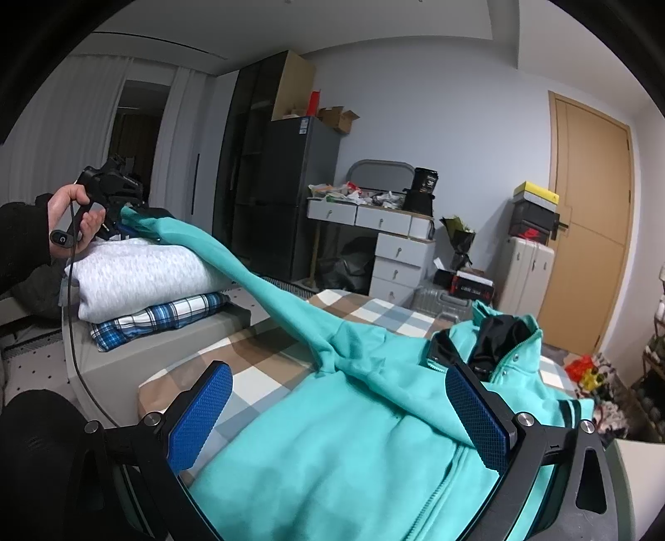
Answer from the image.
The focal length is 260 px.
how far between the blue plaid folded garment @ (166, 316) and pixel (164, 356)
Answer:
About 6.0 centimetres
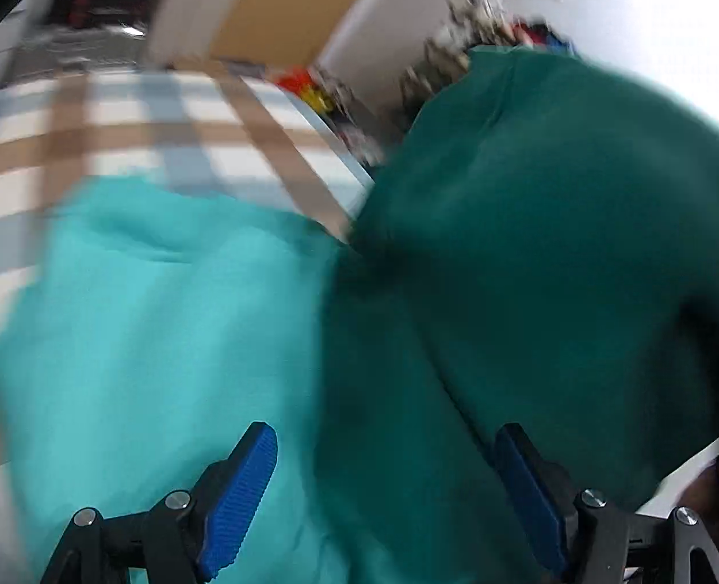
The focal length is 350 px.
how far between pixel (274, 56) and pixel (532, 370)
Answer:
About 215.1 centimetres
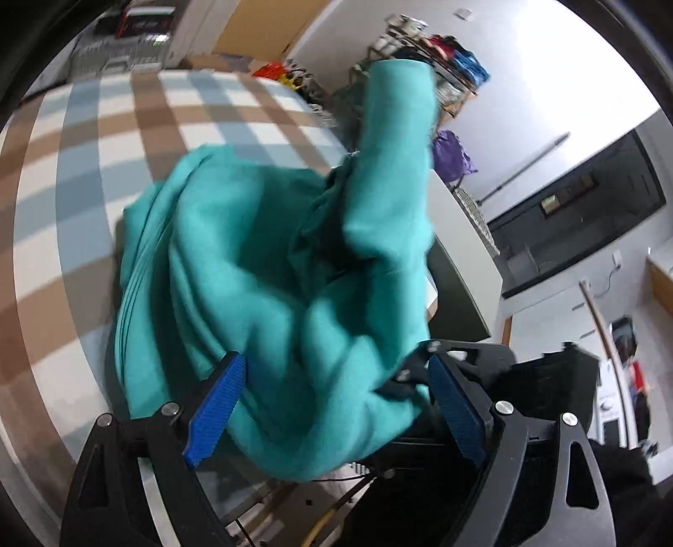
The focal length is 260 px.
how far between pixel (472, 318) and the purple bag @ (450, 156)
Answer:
About 97.2 centimetres
